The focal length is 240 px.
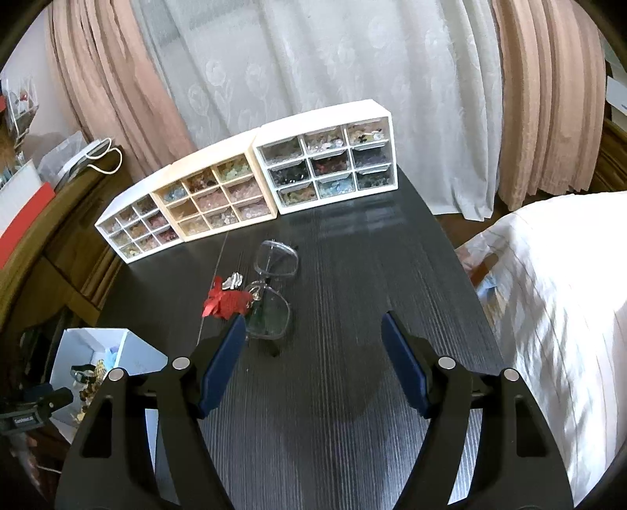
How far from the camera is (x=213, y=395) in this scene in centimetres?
6.5

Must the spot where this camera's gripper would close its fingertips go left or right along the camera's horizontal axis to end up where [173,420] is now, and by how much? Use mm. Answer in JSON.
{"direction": "left", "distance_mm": 39}

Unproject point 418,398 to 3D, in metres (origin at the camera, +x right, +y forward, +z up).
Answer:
(0.036, 0.067, -0.050)

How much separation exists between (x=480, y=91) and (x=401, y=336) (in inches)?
36.05

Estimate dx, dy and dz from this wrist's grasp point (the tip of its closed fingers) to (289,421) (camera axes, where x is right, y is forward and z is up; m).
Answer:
(-0.021, 0.032, -0.100)

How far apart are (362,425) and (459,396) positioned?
12.5 cm

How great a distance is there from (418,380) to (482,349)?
0.467 feet

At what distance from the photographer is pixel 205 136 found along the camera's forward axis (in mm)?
748

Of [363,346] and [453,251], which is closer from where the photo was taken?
[363,346]

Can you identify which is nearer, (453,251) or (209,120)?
(453,251)

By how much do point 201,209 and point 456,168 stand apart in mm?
960

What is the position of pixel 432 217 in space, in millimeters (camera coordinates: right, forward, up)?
(148, 277, 44)

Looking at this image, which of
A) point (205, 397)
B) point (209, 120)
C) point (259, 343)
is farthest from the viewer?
point (209, 120)

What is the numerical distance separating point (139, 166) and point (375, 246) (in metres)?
0.79

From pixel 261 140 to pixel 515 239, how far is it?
0.39 meters

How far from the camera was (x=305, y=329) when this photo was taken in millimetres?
220

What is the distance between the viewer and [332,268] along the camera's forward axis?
0.864 ft

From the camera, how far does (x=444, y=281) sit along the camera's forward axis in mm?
214

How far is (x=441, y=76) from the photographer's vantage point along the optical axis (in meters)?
0.58

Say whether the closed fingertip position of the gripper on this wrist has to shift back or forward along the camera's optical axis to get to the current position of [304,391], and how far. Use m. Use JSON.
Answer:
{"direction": "forward", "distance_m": 0.049}

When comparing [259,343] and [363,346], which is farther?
[259,343]

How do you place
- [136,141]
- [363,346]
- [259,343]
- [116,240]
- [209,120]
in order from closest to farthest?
1. [363,346]
2. [259,343]
3. [116,240]
4. [136,141]
5. [209,120]

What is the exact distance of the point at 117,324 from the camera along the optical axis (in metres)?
0.29

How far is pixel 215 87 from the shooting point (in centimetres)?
60.7

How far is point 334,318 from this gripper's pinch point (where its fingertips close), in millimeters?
96

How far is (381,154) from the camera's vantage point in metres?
0.30

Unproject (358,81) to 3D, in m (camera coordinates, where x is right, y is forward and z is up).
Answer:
(0.146, 0.638, 0.562)
